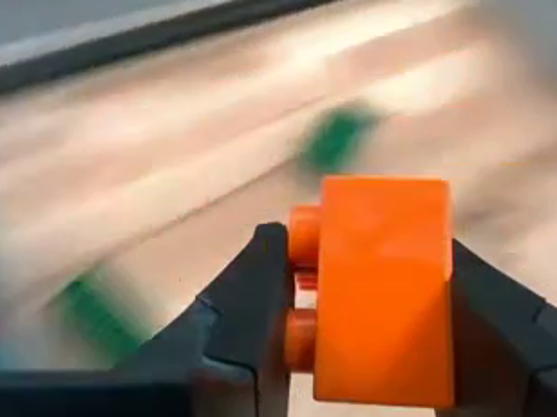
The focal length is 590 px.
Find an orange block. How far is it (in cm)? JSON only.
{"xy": [386, 291], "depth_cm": 8.3}
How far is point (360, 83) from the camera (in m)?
0.512
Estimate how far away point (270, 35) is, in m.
0.513
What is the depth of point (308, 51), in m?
0.515
